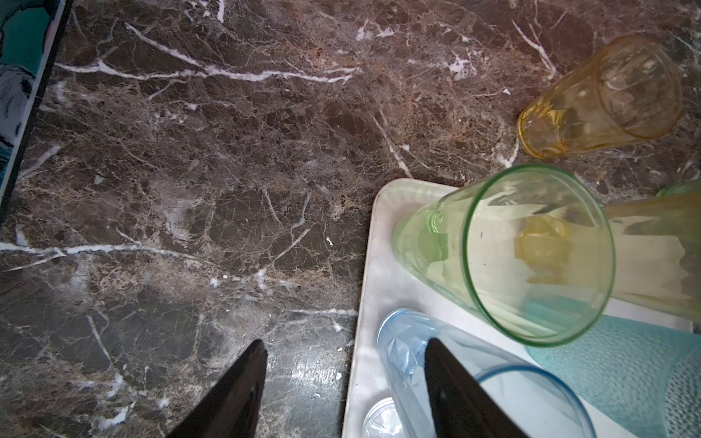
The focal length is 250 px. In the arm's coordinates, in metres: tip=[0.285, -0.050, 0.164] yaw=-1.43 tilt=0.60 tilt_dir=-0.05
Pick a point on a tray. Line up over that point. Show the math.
Tray: at (393, 289)
Where the gripper would land: (321, 286)
Offset right in the picture ≈ 0.072 m
Offset up in the picture ≈ -0.004 m
Picture right, in the arm's axes = (cos(yaw), sin(yaw)) = (cos(-1.43), sin(-1.43)) = (0.140, -0.990)
Picture up, in the arm's axes = (-sin(yaw), cos(yaw)) = (0.990, 0.140)
Move = offset right × picture right + offset up × picture up = 0.072 × (0.140, -0.990) + (-0.004) × (0.990, 0.140) = (0.006, -0.072) m
Goal = tip + move = (0.285, -0.050) + (0.006, -0.072) = (0.291, -0.122) m
Length of the move = √(0.006² + (-0.072)²) = 0.072 m
Lined up to begin with (within 0.02 m)? 0.072 ≥ 0.02, so no
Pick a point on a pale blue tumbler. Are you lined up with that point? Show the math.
Pale blue tumbler: at (631, 367)
Where the gripper would land: (321, 286)
Offset right in the picture ≈ 0.208 m
Offset up in the picture ≈ -0.040 m
Picture right, in the arm's axes = (cos(yaw), sin(yaw)) = (cos(-1.43), sin(-1.43)) = (0.140, -0.990)
Picture up, in the arm's axes = (-sin(yaw), cos(yaw)) = (0.990, 0.140)
Move = offset right × picture right + offset up × picture up = 0.208 × (0.140, -0.990) + (-0.040) × (0.990, 0.140) = (-0.010, -0.212) m
Goal = tip + move = (0.285, -0.050) + (-0.010, -0.212) = (0.275, -0.262) m
Length of the move = √((-0.010)² + (-0.212)²) = 0.212 m
Lined up (within 0.02 m)? 0.212 ≥ 0.02, so no
